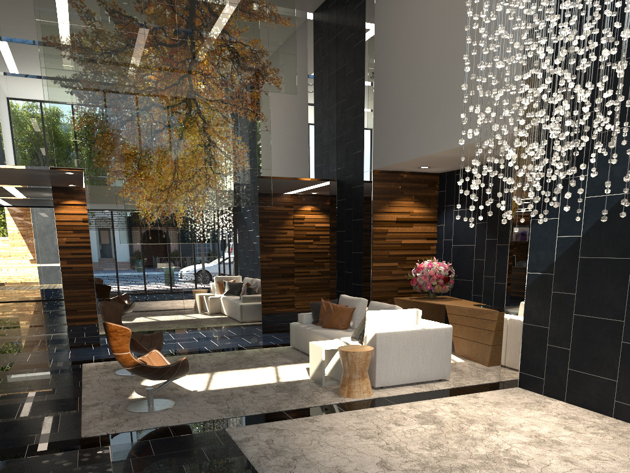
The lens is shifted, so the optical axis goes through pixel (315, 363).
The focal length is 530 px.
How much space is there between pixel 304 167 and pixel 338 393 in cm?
540

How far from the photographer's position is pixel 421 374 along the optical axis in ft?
20.3

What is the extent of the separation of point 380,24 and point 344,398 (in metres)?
6.00

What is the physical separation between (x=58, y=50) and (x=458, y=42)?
5.17m

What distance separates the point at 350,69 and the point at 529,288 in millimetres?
5508

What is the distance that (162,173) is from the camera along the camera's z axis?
7.81 m

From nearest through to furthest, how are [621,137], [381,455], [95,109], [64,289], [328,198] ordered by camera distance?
[381,455]
[621,137]
[95,109]
[64,289]
[328,198]

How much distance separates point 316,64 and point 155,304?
5.05 m

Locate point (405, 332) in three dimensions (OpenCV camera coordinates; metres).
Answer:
(1.03, -0.35, 6.00)

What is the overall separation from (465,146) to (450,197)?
2271mm

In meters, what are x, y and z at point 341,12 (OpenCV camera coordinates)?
(0.46, -6.03, 9.09)

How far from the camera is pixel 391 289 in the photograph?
9191 millimetres

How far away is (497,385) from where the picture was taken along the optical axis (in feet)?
20.3

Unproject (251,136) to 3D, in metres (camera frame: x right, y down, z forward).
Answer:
(-0.98, -3.52, 8.21)

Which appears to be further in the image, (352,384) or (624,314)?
(352,384)

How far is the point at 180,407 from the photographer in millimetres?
5428

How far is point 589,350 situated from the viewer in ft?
16.9

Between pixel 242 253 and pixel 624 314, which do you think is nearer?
pixel 624 314

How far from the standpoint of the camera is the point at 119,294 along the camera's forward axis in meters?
8.77

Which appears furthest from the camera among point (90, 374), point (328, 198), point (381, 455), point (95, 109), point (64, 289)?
point (328, 198)

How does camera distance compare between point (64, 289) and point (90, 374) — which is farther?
point (64, 289)

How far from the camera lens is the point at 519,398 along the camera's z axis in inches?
222

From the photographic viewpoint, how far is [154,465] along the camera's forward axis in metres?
4.01
